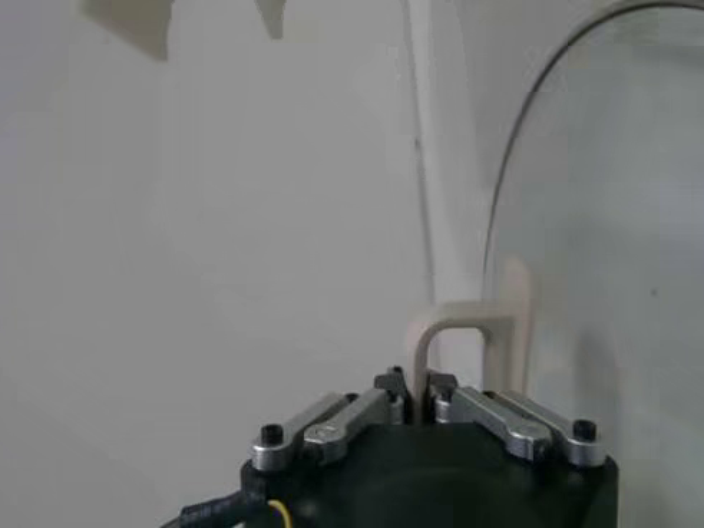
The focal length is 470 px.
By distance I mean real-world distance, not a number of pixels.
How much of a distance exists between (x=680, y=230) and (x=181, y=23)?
50.8cm

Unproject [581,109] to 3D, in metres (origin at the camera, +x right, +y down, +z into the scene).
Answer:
(0.097, -0.065, 0.191)

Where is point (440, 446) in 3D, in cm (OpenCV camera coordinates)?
(3.1, 6.2, 15.8)

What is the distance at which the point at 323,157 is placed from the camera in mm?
523

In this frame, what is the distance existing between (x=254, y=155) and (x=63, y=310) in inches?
10.57

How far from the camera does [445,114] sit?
0.408 metres

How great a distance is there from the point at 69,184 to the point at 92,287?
4.38 inches

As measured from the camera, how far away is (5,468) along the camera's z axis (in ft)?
1.840

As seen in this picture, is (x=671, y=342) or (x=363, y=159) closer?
(x=671, y=342)

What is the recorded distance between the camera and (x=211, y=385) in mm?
557

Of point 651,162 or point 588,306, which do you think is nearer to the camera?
point 651,162

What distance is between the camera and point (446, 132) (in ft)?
1.345

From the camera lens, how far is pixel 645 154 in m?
0.155

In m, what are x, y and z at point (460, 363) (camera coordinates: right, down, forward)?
(0.111, 0.101, 0.469)

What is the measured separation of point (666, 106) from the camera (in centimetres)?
14.3

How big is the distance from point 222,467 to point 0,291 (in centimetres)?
31.0

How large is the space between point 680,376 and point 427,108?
0.370m

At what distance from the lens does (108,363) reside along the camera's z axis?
1.795 feet

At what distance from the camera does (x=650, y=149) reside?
0.153m

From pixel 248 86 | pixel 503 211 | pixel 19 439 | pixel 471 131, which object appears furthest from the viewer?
pixel 19 439

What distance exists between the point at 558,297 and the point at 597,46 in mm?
119

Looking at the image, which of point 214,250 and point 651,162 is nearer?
point 651,162

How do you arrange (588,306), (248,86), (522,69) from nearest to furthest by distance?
(588,306) < (522,69) < (248,86)
